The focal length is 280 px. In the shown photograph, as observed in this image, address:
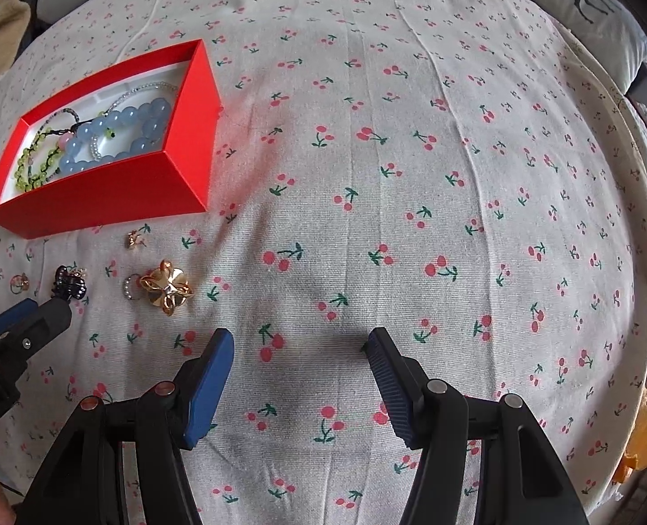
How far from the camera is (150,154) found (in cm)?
8.8

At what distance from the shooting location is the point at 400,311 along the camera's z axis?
0.420 ft

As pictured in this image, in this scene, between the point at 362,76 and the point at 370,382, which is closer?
the point at 370,382

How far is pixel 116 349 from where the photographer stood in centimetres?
11.8

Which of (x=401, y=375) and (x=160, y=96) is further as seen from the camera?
(x=160, y=96)

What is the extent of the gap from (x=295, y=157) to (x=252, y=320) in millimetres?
91

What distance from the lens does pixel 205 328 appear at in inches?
4.90

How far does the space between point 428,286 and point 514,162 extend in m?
0.121

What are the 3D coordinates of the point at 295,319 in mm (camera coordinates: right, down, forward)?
(-13, 26, 125)

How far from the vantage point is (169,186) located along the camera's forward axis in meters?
0.112

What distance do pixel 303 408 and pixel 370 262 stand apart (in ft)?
0.247

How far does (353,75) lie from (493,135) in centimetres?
11.1

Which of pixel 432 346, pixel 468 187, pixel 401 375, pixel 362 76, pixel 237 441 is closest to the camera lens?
pixel 401 375

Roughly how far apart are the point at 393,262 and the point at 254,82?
15.8 cm

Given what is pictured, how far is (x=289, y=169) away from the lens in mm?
143

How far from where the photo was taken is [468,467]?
10.6cm

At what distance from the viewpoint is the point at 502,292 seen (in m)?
0.133

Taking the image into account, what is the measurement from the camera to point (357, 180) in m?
0.142

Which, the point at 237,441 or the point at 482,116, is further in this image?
the point at 482,116

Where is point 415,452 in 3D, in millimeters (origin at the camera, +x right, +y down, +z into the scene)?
(46, 91, 105)

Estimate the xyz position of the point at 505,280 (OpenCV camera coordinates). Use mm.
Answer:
(107, 10, 135)

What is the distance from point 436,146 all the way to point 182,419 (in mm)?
185

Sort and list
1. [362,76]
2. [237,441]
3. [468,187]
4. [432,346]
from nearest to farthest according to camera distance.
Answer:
[237,441] → [432,346] → [468,187] → [362,76]
